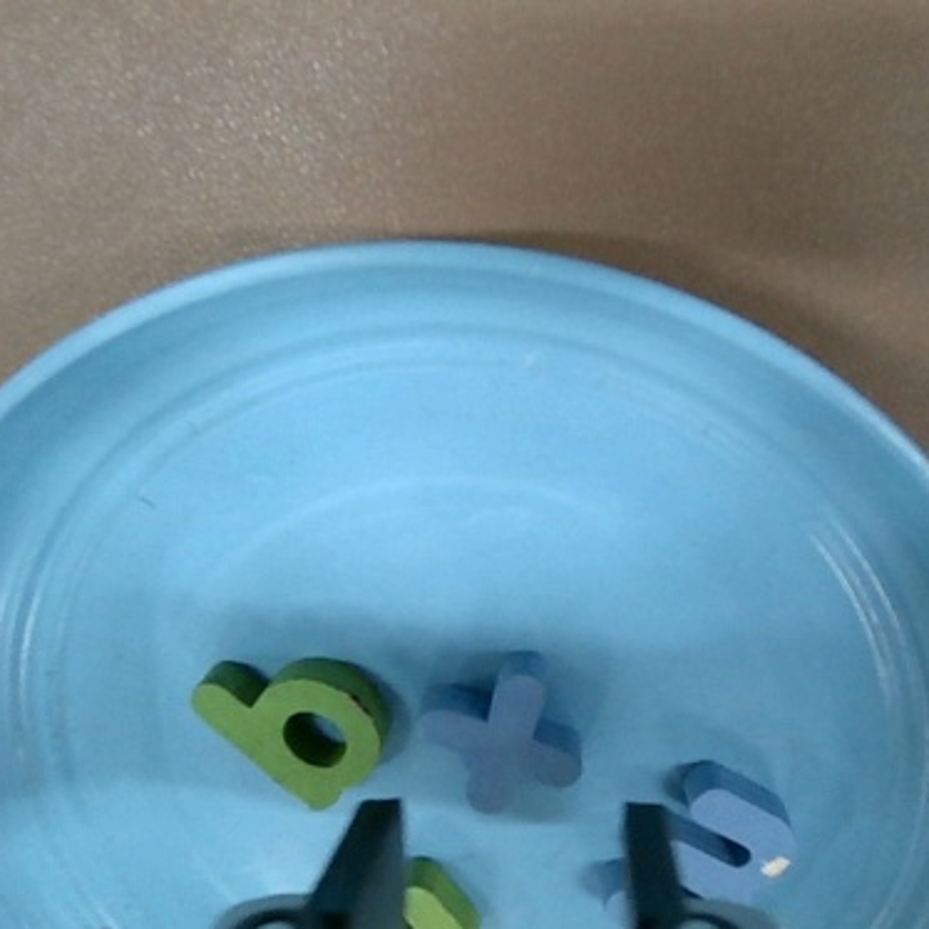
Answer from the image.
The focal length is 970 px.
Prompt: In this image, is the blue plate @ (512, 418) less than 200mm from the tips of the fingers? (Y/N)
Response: Y

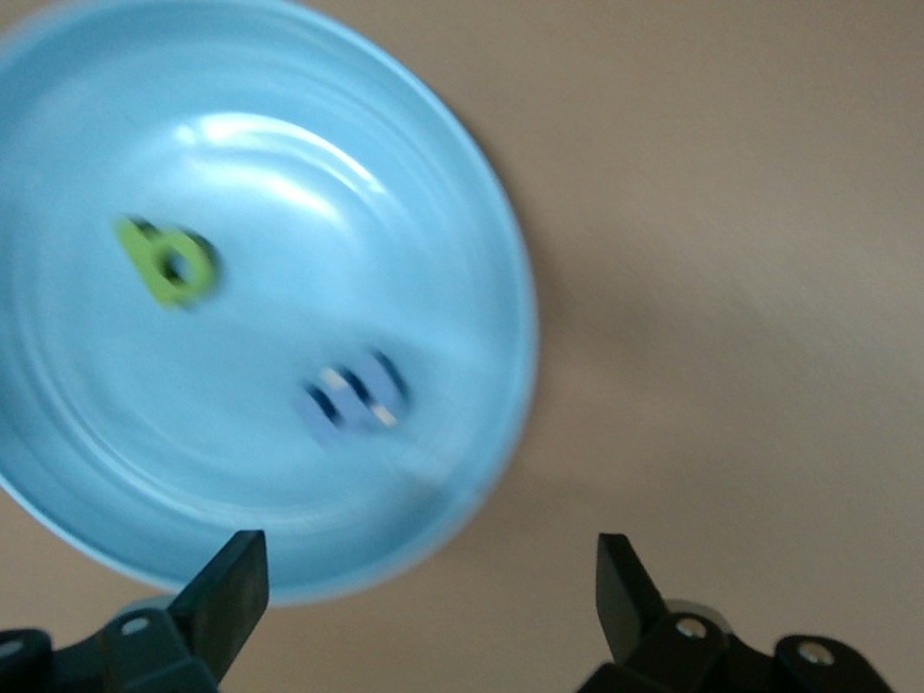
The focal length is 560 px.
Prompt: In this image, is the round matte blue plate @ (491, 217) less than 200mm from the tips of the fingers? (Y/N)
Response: Y

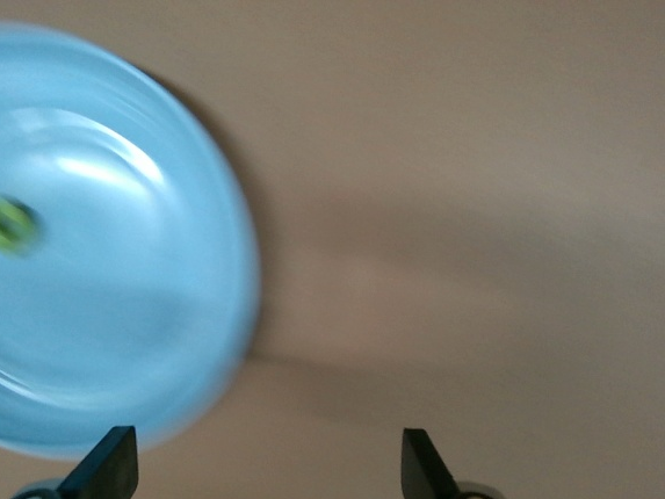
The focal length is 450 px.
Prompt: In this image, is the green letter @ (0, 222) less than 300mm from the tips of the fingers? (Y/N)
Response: Y

